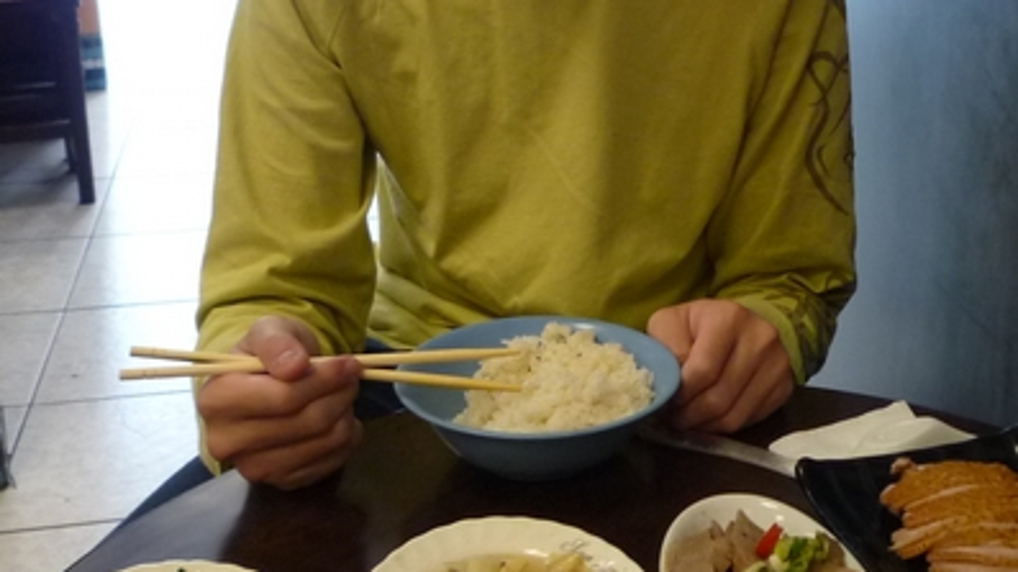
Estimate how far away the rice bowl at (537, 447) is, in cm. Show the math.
Opposite edges: (394, 390), (678, 390)
Physical size ≈ 15.0 cm
Size in the image = 678 - 394 = 284 px
Focal length ≈ 1110 px
Depth = focal length × physical size / size in the image = 1110 × 15.0 / 284 = 58.6 cm
